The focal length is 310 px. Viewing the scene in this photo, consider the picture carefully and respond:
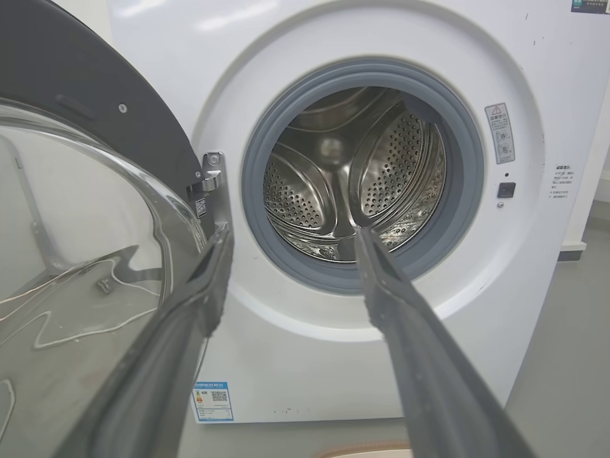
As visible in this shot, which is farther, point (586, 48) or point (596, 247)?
point (596, 247)

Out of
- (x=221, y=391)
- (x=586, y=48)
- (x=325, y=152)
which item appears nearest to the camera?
(x=586, y=48)

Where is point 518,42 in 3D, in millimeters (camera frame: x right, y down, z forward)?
(253, -221, 356)

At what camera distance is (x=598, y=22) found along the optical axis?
350mm

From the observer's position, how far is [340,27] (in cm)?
35.9

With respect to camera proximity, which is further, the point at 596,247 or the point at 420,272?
the point at 596,247

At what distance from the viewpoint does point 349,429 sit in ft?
2.02

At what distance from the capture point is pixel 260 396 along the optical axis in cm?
57.9

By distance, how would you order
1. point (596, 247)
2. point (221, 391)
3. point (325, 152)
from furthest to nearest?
1. point (596, 247)
2. point (325, 152)
3. point (221, 391)

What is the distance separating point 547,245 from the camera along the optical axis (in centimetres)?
46.2

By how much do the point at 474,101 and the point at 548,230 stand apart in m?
0.22

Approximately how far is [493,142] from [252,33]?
0.34m

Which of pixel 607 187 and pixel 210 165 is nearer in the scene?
pixel 210 165

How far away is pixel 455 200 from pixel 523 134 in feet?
0.40

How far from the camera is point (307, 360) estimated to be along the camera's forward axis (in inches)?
21.40

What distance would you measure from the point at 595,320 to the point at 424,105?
36.36 inches

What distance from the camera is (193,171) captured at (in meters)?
0.36

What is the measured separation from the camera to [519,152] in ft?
1.39

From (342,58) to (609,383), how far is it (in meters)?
0.92

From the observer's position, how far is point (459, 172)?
0.44 metres

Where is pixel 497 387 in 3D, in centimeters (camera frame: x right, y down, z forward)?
(36.0, 29.6, 58.3)

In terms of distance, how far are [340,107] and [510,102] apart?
398 millimetres

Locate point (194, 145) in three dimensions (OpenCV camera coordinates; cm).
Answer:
(-14.5, -10.8, 40.2)
